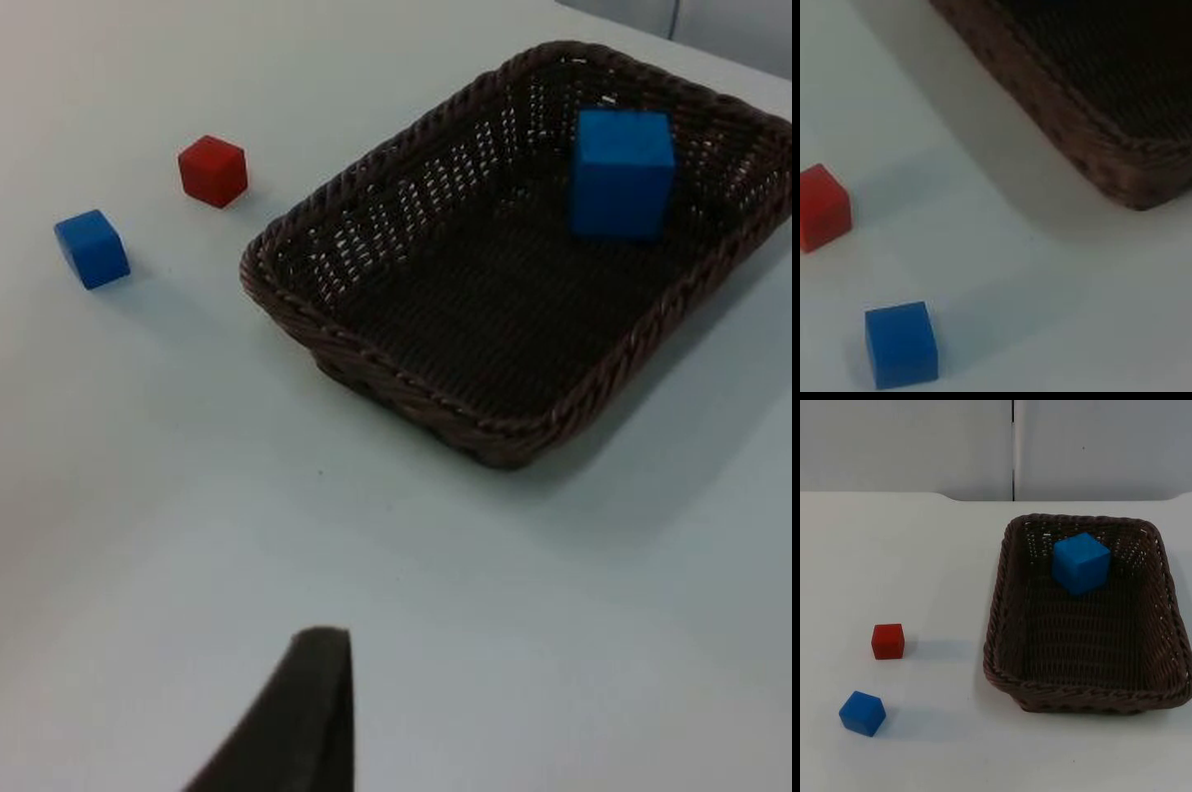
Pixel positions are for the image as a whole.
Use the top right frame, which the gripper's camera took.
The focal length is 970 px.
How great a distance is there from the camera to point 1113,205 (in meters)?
0.531

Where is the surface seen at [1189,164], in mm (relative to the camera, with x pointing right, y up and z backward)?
(89, 15, -471)

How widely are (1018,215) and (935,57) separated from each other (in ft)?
0.445

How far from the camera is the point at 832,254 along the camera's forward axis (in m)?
0.494

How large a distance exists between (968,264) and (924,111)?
4.55 inches

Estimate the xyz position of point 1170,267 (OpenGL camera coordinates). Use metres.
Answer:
(0.087, -0.036, -0.505)

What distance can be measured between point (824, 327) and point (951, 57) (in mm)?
213

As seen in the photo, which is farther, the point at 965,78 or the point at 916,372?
the point at 965,78

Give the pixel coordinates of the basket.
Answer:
(1129, 138)

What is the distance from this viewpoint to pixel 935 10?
630 millimetres

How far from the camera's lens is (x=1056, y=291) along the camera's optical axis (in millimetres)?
490

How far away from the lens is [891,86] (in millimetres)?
584

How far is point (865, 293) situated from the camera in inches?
18.88

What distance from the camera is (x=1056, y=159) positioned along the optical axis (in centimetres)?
55.2

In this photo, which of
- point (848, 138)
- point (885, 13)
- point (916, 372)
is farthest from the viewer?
point (885, 13)

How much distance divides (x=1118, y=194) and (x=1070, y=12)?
0.156 meters

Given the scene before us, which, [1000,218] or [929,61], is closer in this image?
[1000,218]

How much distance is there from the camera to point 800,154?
1.773 ft
